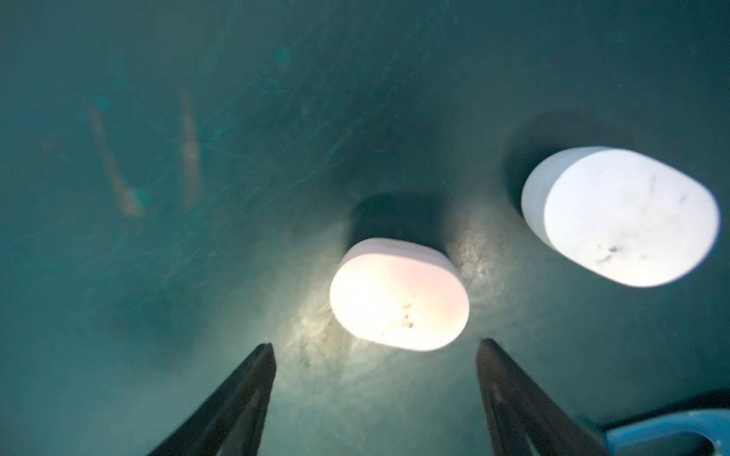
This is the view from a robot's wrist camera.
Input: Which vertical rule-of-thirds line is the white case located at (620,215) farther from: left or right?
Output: Left
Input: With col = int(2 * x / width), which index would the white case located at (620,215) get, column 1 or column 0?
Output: Column 1
